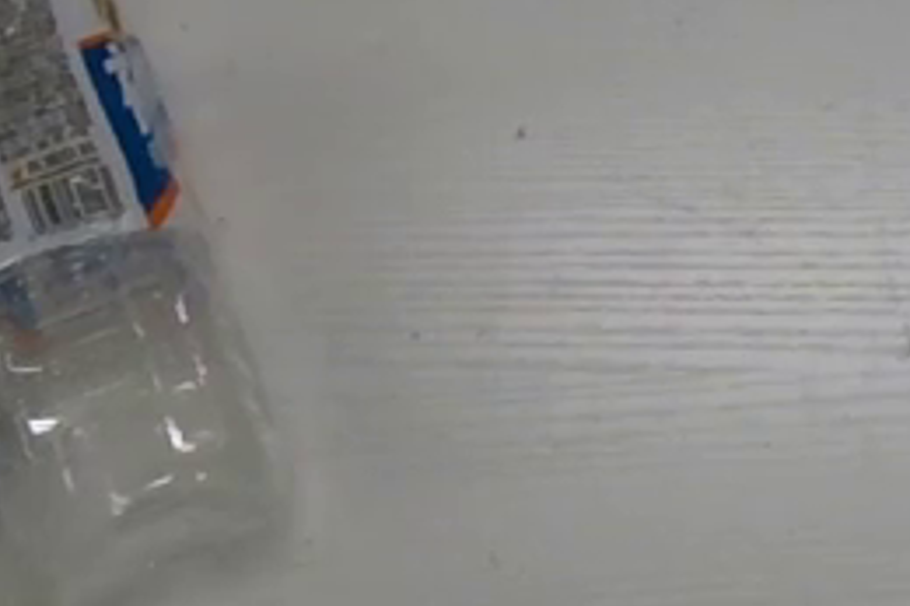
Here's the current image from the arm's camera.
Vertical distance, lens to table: 14.7 inches
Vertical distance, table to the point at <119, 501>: 1.0 inches
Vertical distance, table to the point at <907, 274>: 0.0 inches
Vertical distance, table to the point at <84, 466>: 1.1 inches
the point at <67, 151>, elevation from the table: 2.4 inches
